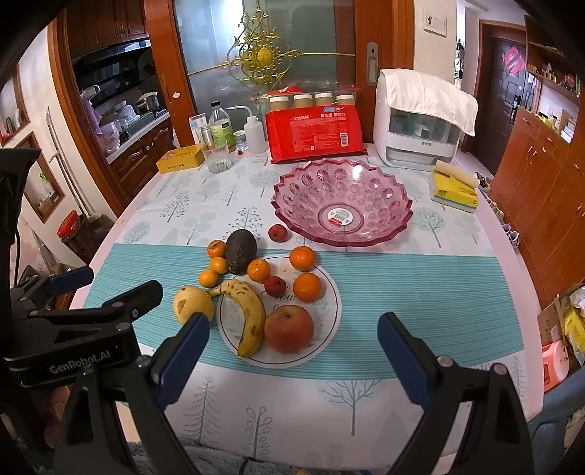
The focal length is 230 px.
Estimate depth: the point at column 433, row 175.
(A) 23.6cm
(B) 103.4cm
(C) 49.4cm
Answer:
(C) 49.4cm
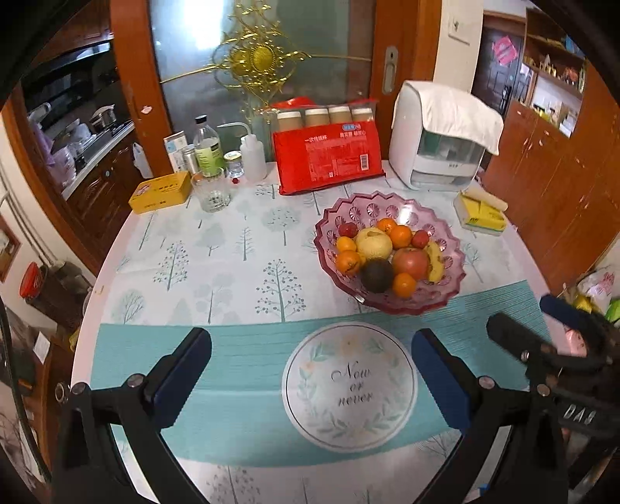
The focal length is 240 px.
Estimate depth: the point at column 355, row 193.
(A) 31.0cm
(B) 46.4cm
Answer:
(B) 46.4cm
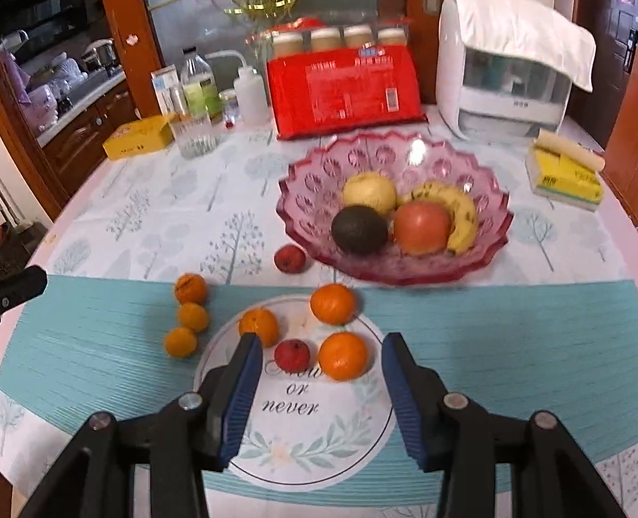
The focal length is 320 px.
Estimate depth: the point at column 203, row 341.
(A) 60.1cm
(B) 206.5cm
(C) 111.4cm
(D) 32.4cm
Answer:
(D) 32.4cm
